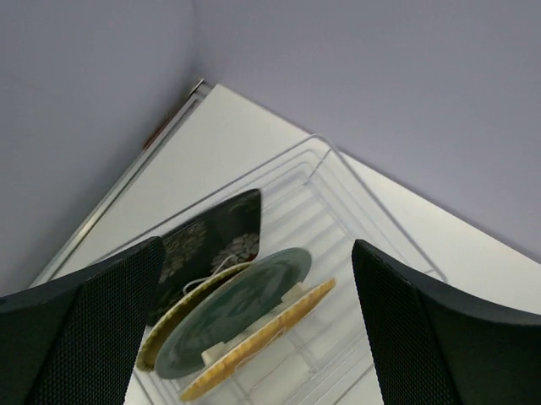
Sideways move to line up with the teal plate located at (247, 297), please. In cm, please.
2.2 centimeters to the left.
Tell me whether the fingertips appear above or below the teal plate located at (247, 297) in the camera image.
Above.
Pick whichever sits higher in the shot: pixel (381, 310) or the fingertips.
The fingertips.
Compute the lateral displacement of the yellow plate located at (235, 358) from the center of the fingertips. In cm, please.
2.5 centimeters to the left.
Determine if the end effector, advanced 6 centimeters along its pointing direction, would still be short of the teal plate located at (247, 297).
Yep.
